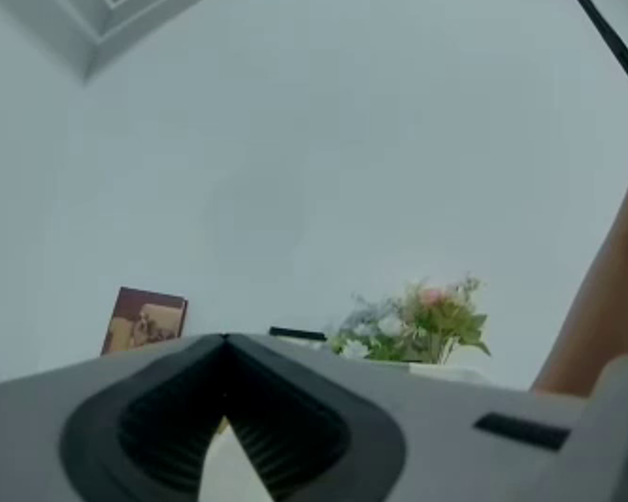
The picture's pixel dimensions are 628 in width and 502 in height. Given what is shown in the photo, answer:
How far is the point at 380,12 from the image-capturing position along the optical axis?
1.899 ft

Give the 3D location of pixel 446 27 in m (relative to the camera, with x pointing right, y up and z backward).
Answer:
(0.371, 0.526, -0.594)

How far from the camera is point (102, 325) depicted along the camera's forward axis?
49.2 centimetres

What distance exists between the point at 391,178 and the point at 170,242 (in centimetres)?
45.6

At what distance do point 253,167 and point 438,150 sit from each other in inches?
15.03

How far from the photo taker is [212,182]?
52.9 centimetres

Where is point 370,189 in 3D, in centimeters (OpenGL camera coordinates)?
(11.2, 11.5, -56.1)

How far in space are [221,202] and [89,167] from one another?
34.3cm

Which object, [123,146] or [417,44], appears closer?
[123,146]

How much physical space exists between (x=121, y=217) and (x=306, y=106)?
46.5 cm

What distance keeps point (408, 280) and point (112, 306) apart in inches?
23.30

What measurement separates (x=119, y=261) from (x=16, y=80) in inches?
17.94

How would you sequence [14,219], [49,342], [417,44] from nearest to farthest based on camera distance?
[14,219], [49,342], [417,44]

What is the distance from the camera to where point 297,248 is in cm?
54.4

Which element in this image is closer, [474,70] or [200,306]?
[200,306]

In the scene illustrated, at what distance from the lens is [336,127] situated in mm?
558

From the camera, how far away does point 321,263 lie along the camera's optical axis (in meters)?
0.547

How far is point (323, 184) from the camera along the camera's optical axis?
0.552m

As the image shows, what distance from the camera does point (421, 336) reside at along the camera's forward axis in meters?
0.466

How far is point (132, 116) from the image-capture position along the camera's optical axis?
0.510 meters

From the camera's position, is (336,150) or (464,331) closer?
(464,331)

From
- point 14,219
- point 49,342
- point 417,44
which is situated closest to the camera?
point 14,219

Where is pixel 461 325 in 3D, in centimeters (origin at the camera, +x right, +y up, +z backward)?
(23.3, -11.9, -46.0)
